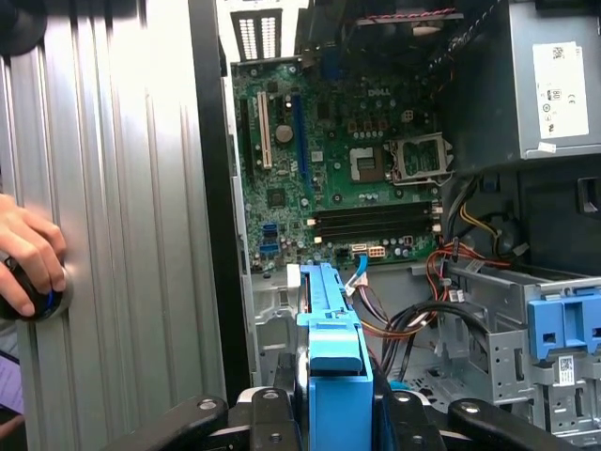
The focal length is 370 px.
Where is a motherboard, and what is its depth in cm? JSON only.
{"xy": [345, 159], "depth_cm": 44.0}
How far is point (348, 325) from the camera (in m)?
0.134
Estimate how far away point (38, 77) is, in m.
0.434
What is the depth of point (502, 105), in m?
0.324
